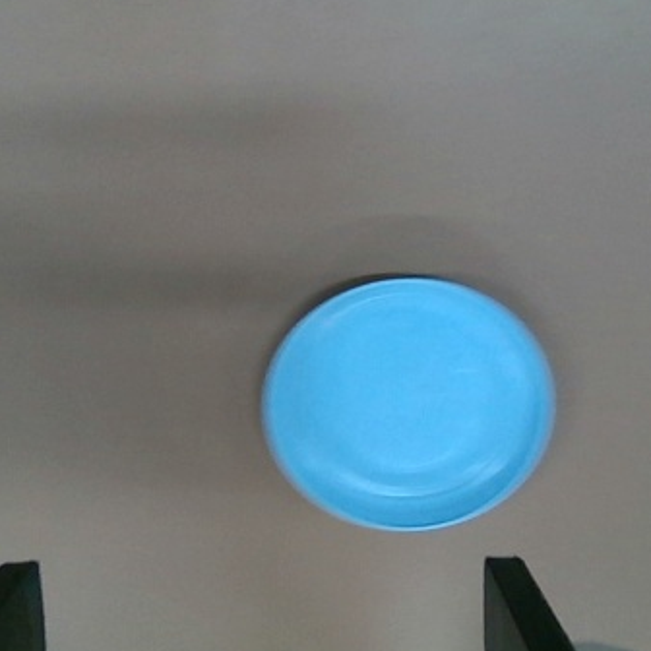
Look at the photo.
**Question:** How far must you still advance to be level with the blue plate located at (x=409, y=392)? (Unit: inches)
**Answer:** 14.8 in.

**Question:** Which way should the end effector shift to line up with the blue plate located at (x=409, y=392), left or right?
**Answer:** Right.

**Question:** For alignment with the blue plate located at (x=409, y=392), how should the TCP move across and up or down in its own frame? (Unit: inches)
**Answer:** 3.3 in right / 2.0 in down.

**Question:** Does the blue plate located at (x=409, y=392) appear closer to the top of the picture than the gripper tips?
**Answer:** Yes.

